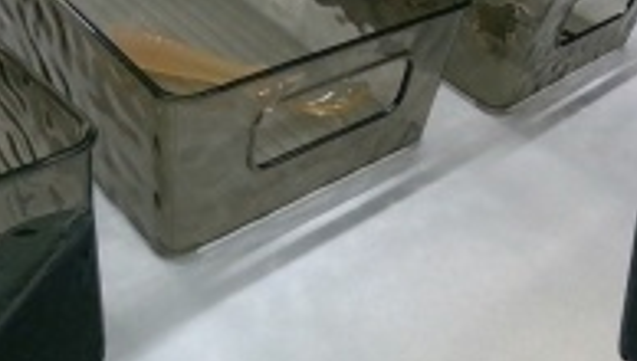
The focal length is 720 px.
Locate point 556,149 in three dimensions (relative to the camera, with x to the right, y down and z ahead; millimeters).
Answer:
(122, -16, 367)

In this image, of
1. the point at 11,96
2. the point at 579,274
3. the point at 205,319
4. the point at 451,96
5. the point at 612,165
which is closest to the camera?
the point at 11,96

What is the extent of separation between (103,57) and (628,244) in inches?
9.34

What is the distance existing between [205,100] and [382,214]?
113 millimetres

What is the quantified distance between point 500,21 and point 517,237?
0.112 metres

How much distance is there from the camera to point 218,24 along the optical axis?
0.401 metres

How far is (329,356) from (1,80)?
145 millimetres

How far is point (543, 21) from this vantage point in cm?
34.8

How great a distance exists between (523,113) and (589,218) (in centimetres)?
7.9

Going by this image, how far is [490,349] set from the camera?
264mm

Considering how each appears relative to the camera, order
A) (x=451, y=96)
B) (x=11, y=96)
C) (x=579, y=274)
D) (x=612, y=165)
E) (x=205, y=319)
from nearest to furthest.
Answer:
(x=11, y=96), (x=205, y=319), (x=579, y=274), (x=612, y=165), (x=451, y=96)

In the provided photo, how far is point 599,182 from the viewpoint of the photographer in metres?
0.352

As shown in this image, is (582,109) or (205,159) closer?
(205,159)

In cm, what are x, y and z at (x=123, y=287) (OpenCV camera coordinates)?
(-7.1, 3.9, 25.8)

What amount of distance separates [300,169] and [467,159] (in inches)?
3.90

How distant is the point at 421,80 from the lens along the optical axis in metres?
0.312

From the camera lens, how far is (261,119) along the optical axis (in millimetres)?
250

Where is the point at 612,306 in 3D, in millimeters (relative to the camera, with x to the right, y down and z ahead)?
(120, 52, 290)

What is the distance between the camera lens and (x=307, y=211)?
303mm

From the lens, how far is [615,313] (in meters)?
0.288

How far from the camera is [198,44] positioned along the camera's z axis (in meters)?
0.383

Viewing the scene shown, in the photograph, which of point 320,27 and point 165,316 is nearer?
point 165,316
